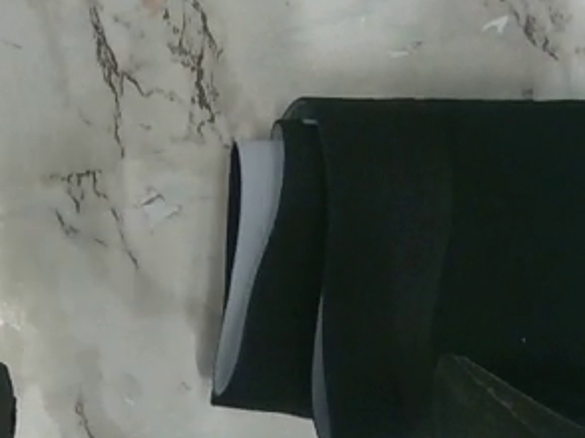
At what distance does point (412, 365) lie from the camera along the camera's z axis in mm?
176

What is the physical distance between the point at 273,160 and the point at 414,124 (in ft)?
0.107

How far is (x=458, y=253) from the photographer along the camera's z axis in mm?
177

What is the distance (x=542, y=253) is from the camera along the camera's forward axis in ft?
0.611

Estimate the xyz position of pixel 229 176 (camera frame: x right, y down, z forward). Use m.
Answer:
(-0.016, -0.010, 0.193)

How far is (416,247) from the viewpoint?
0.570 feet

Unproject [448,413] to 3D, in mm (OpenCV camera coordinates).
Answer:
(28, 35, 138)

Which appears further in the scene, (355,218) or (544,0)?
(544,0)

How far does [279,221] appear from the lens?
167 mm

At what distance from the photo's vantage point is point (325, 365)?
0.170m

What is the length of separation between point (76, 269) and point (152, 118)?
0.042 metres

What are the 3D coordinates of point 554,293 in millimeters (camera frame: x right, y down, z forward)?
(62, 18, 188)

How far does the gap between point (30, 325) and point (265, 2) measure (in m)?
0.098

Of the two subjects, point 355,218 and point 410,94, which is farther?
point 410,94

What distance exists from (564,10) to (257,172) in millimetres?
87

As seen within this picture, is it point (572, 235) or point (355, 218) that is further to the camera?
point (572, 235)

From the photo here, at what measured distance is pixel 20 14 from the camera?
17.5cm

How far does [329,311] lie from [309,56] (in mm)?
62

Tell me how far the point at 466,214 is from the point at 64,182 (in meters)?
0.095

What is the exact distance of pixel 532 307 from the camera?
185 mm

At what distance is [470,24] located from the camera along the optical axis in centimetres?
19.6
